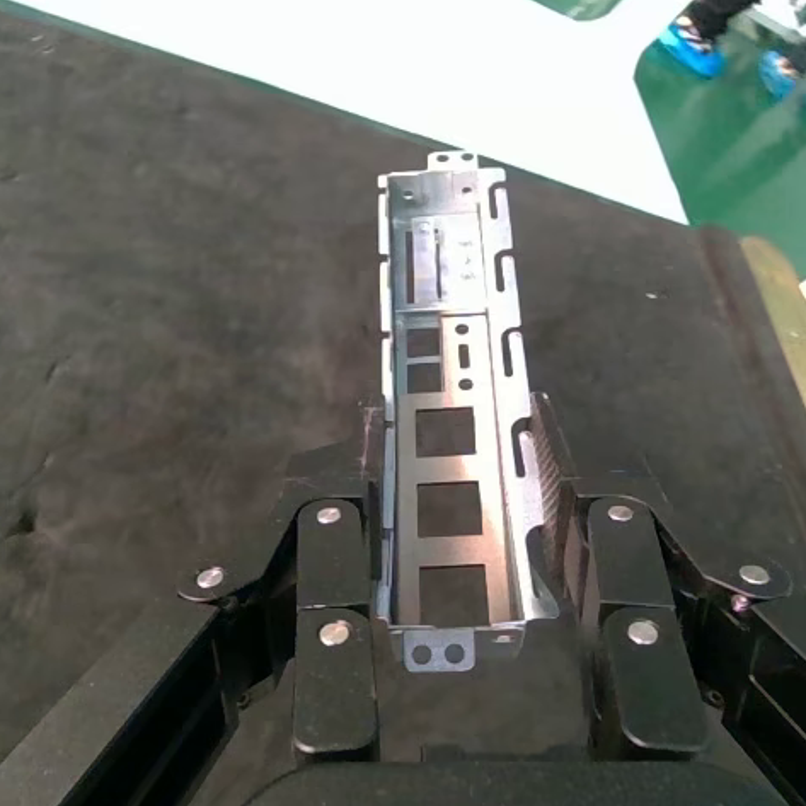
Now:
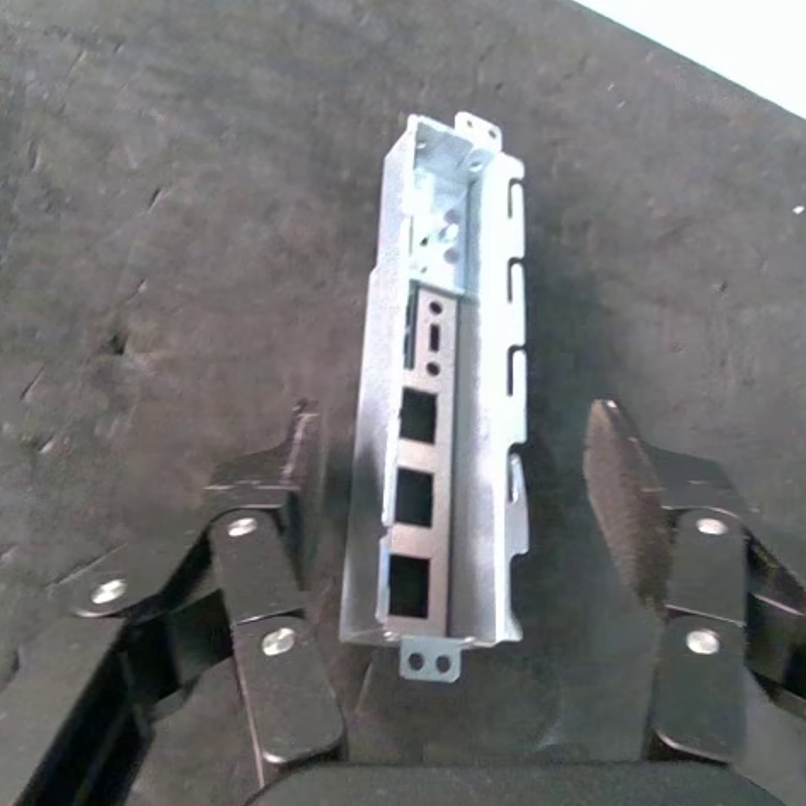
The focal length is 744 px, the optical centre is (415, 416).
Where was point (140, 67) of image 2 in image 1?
[25, 253]
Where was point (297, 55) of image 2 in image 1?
[175, 222]
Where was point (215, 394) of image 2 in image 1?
[130, 557]
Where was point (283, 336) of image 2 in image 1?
[192, 489]
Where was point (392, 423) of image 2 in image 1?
moved
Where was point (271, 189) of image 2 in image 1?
[165, 351]
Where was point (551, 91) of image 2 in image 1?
hidden
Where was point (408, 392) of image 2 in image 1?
moved
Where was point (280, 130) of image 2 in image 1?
[167, 294]
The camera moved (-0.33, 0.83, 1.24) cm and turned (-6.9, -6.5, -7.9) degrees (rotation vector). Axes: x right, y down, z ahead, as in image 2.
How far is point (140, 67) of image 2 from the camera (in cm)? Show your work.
Match in image 1: (25, 253)
Lens distortion: small
Without the rotation = (25, 253) rotated by (6.9, 6.5, 7.9) degrees = (146, 120)
Parallax in y = 120 - 67 = 53 px
Pixels from centre = 120 - 416 = -296 px
Depth = (focal length × move down - pixels from centre × move ahead) / parallax = (744 × 0.83 - (-296) × 1.24) / 53 = (617.52 - (-367.04)) / 53 = 984.56 / 53 = 18.6 cm
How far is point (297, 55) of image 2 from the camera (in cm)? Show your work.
Match in image 1: (175, 222)
Lens distortion: small
Without the rotation = (175, 222) rotated by (6.9, 6.5, 7.9) degrees = (292, 104)
Parallax in y = 104 - 55 = 49 px
Pixels from centre = 104 - 416 = -312 px
Depth = (focal length × move down - pixels from centre × move ahead) / parallax = (744 × 0.83 - (-312) × 1.24) / 49 = (617.52 - (-386.88)) / 49 = 1004.4 / 49 = 20.5 cm
